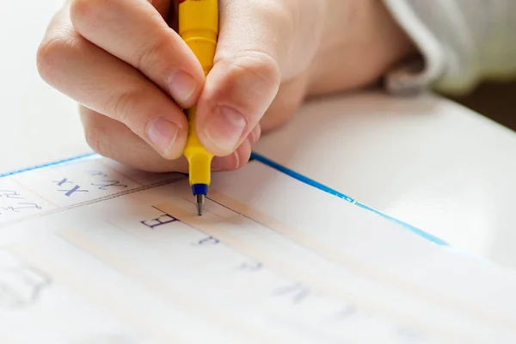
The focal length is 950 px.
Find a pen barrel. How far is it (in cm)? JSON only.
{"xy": [197, 154], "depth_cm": 23.6}
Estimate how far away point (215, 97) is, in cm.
22.8
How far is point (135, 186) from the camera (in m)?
0.255
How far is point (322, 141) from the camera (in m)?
0.292
